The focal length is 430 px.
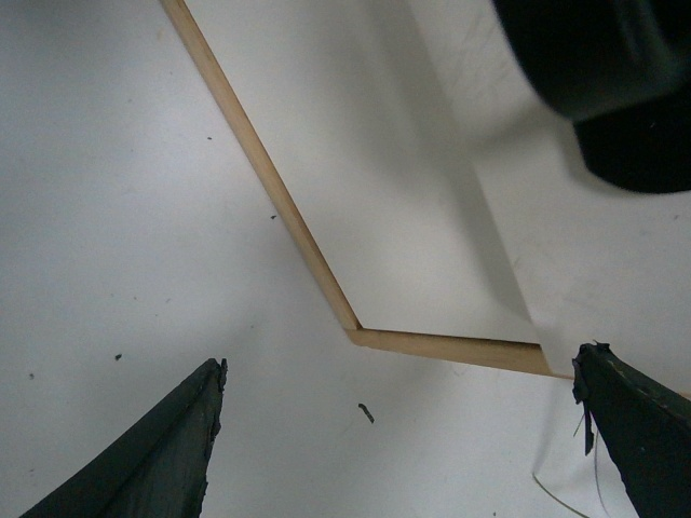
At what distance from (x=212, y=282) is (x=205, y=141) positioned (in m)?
0.060

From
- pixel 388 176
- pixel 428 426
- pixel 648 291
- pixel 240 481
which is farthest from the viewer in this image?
pixel 428 426

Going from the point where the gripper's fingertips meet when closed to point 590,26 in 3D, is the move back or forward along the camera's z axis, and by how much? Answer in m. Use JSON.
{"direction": "back", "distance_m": 0.041}

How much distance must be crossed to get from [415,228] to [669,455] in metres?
0.090

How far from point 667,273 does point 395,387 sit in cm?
17.0

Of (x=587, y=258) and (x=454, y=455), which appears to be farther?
(x=454, y=455)

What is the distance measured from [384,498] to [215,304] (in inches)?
5.78

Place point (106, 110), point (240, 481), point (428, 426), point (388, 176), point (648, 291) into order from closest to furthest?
point (648, 291) < point (388, 176) < point (106, 110) < point (240, 481) < point (428, 426)

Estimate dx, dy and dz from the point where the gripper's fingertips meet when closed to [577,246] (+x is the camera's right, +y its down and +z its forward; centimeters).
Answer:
(5.0, -2.7, 0.7)

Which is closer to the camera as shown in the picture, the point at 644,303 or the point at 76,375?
the point at 644,303

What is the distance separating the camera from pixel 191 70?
182 millimetres

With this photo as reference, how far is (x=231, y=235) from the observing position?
0.189 m

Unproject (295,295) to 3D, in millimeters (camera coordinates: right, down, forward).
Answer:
(-24, 15, 207)

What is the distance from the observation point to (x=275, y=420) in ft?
0.649

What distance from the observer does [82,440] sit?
0.495 feet

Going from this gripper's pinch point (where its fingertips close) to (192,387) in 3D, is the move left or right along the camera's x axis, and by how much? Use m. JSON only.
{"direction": "left", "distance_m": 0.039}

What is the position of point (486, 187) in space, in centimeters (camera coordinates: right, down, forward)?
(3.8, -2.1, 11.6)

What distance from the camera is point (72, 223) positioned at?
6.01 inches

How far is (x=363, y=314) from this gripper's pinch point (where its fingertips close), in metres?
0.101

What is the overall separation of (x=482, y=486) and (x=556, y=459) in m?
0.105

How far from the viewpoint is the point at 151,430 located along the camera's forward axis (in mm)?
76

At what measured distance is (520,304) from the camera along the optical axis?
132mm

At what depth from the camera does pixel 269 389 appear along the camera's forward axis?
0.197 metres

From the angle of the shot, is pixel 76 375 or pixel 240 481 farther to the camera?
pixel 240 481

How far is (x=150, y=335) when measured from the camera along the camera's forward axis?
6.55 inches

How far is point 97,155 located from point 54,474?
11.3 cm

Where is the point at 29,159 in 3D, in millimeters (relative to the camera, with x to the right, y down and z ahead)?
(-109, -36, 146)
